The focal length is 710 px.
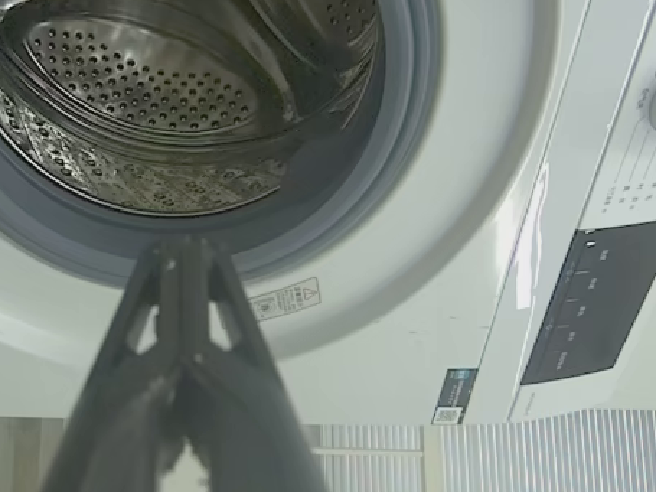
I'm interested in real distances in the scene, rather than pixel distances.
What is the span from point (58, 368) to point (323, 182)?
0.27 meters

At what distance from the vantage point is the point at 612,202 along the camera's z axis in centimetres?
54.5

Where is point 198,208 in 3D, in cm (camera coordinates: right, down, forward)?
(-10.8, -3.0, 57.6)

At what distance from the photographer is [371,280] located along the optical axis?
566 millimetres

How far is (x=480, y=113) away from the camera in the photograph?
0.49 meters

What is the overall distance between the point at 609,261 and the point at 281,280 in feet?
0.81

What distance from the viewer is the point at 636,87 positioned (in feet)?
1.61

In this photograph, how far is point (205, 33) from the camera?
0.82m

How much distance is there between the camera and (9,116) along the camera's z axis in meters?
0.50

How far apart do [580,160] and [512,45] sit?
101mm

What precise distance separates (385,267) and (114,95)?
45.6cm

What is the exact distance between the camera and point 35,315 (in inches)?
21.64

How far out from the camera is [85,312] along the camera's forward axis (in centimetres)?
55.5

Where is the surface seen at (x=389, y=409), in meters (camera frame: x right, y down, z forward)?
(0.049, 0.138, 0.628)

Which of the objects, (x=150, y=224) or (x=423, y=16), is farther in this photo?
(x=150, y=224)

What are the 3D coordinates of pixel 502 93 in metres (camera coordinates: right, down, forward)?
(0.110, -0.099, 0.483)

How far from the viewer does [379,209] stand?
20.85 inches

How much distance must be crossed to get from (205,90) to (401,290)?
0.42 m

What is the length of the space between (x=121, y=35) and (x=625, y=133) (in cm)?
55.3
